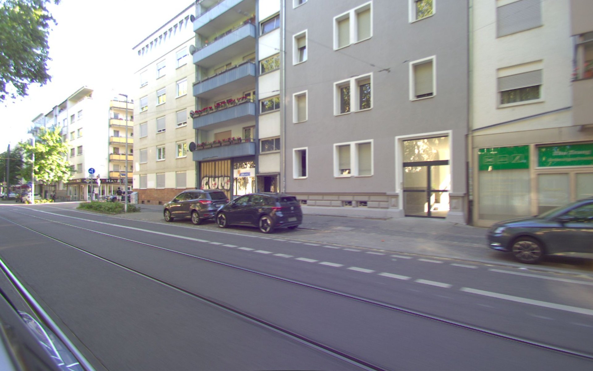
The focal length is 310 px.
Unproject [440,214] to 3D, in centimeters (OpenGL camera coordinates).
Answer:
(818, -161, -1692)

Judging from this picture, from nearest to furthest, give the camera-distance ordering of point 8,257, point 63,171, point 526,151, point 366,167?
point 8,257 < point 526,151 < point 366,167 < point 63,171

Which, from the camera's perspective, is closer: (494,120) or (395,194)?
(494,120)

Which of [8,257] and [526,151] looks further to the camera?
[526,151]

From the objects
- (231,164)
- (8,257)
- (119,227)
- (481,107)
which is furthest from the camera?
(231,164)

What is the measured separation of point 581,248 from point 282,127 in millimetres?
15661

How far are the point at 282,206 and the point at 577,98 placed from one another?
33.1 ft

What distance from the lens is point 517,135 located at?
38.6ft

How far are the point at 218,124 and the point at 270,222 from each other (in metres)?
14.2

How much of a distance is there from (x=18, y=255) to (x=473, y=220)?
14903 millimetres

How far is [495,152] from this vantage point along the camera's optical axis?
1227cm

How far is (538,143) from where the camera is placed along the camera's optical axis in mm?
11335

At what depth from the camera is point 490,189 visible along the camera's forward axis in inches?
490

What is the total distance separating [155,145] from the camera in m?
31.6

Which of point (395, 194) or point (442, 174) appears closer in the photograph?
point (395, 194)

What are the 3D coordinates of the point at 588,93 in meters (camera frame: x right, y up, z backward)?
(9.01, 2.67, -9.36)

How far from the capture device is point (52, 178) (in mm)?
43680

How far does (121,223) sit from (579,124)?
20688mm

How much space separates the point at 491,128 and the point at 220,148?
1732 cm

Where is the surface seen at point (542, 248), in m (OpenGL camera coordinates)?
(5.30, -1.31, -6.53)

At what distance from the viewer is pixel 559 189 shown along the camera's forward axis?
11.0 m

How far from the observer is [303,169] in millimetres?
20170

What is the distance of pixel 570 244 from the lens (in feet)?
20.5
